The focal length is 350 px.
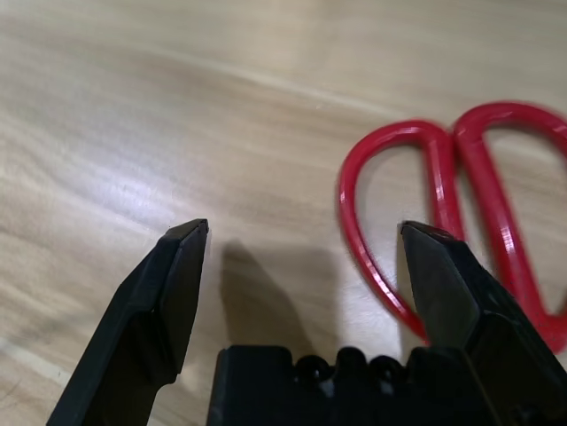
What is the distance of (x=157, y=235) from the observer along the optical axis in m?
0.140

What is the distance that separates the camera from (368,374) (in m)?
0.060

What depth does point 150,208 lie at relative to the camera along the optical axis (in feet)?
0.472

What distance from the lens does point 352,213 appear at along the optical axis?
4.94 inches

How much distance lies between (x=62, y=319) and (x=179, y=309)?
7.7 cm

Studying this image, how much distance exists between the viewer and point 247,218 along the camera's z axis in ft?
0.449

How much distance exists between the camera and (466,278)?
84mm

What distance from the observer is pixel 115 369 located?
0.210 ft

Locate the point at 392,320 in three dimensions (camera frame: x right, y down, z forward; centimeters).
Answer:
(3.8, 3.7, 11.9)

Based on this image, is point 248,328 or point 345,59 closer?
point 248,328

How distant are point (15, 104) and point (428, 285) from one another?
20.0 centimetres

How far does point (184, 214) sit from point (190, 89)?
0.192 feet

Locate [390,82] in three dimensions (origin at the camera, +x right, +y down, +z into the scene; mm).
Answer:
(45, -54, 144)

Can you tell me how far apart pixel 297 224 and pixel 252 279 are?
0.026 metres

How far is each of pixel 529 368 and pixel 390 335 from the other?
0.178 feet

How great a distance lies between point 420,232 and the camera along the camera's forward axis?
0.359 feet

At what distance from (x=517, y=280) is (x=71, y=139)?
18.8 centimetres

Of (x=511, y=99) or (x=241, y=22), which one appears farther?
(x=241, y=22)

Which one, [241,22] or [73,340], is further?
[241,22]

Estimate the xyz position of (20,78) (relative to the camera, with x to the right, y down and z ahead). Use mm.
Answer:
(-130, -67, 174)

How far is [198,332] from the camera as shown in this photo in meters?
0.127
